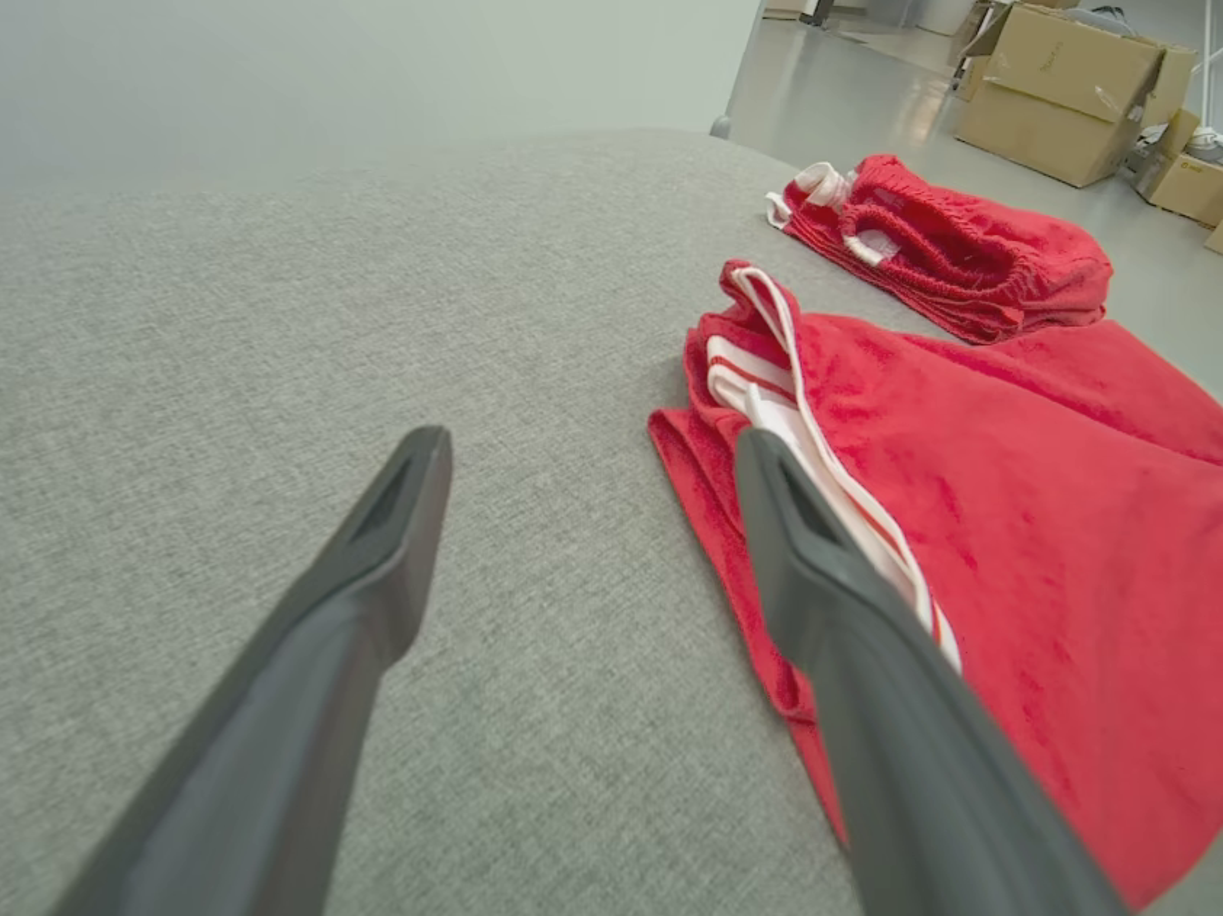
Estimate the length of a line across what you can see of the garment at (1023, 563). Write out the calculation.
Physical size ≈ 16.9 cm
Edges: (865, 324), (1208, 842)
Size in the image = √((1208 - 865)² + (842 - 324)²) = 621 px
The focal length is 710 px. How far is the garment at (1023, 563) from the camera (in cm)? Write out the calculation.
Depth = focal length × physical size / size in the image = 710 × 16.9 / 621 = 19.3 cm
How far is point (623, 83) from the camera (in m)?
0.903
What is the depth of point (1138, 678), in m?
0.181
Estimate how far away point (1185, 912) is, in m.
0.160
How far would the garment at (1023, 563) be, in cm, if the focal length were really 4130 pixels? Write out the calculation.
Depth = focal length × physical size / size in the image = 4130 × 16.9 / 621 = 112.4 cm
